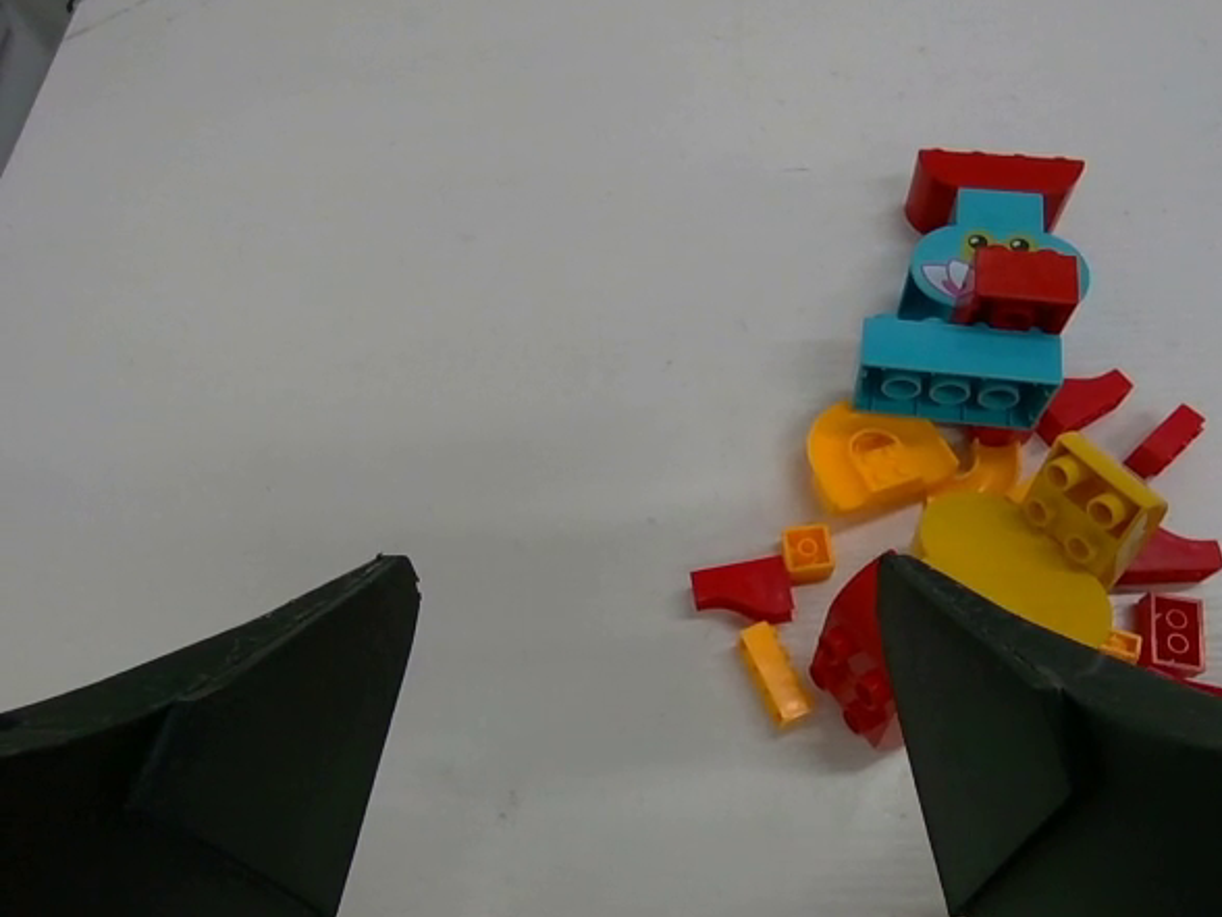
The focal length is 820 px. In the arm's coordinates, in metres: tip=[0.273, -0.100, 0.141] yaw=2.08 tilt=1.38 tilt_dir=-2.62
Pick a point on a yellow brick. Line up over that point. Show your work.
Yellow brick: at (1090, 504)
Going straight down, the gripper lands at: (685, 722)
Error right in the picture ~ 0.116 m
Error up in the picture ~ 0.043 m
Picture right, in the arm's axes = (cos(yaw), sin(yaw)) = (cos(2.08), sin(2.08)) = (-0.487, 0.873)
Picture up, in the arm's axes = (-sin(yaw), cos(yaw)) = (-0.873, -0.487)
Move = error right * picture right + error up * picture up = 0.116 * (-0.487, 0.873) + 0.043 * (-0.873, -0.487) = (-0.094, 0.080) m
Goal = tip + move = (0.273, -0.100) + (-0.094, 0.080) = (0.179, -0.020) m
Length of the move = sqrt((-0.094)**2 + 0.080**2) = 0.123 m
Lined up to begin with (within 0.02 m)? 0.123 >= 0.02, so no
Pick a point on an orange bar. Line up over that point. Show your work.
Orange bar: at (774, 670)
Going straight down, the gripper lands at: (685, 722)
Error right in the picture ~ 0.029 m
Error up in the picture ~ 0.013 m
Picture right, in the arm's axes = (cos(yaw), sin(yaw)) = (cos(2.08), sin(2.08)) = (-0.487, 0.873)
Picture up, in the arm's axes = (-sin(yaw), cos(yaw)) = (-0.873, -0.487)
Move = error right * picture right + error up * picture up = 0.029 * (-0.487, 0.873) + 0.013 * (-0.873, -0.487) = (-0.025, 0.019) m
Goal = tip + move = (0.273, -0.100) + (-0.025, 0.019) = (0.248, -0.081) m
Length of the move = sqrt((-0.025)**2 + 0.019**2) = 0.031 m
Lined up to begin with (within 0.02 m)? 0.031 >= 0.02, so no
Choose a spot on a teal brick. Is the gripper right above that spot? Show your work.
Teal brick: at (957, 371)
Going straight down, the gripper lands at: (685, 722)
Error right in the picture ~ 0.090 m
Error up in the picture ~ 0.096 m
Picture right, in the arm's axes = (cos(yaw), sin(yaw)) = (cos(2.08), sin(2.08)) = (-0.487, 0.873)
Picture up, in the arm's axes = (-sin(yaw), cos(yaw)) = (-0.873, -0.487)
Move = error right * picture right + error up * picture up = 0.090 * (-0.487, 0.873) + 0.096 * (-0.873, -0.487) = (-0.128, 0.032) m
Goal = tip + move = (0.273, -0.100) + (-0.128, 0.032) = (0.145, -0.068) m
Length of the move = sqrt((-0.128)**2 + 0.032**2) = 0.132 m
Lined up (within 0.02 m)? 0.132 >= 0.02, so no
